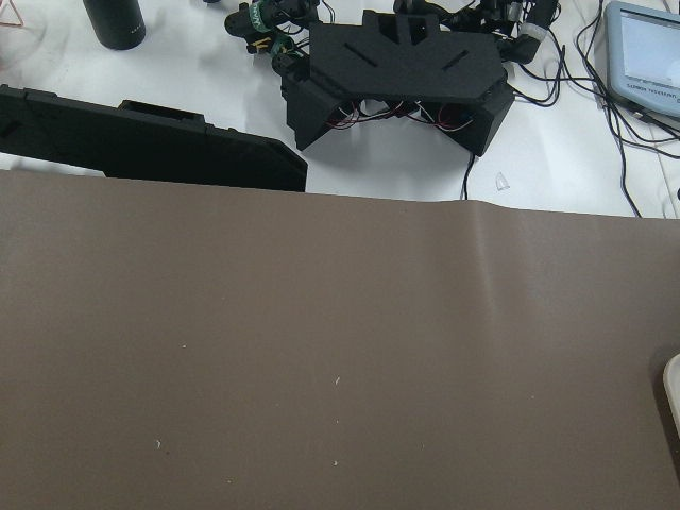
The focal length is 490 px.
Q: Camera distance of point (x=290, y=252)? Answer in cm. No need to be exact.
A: 51
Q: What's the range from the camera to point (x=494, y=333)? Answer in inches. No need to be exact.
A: 20
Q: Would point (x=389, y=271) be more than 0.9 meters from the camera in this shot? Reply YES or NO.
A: NO
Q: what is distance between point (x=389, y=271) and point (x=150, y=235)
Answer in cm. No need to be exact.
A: 25
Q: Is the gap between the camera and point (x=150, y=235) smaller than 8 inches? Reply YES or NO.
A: NO
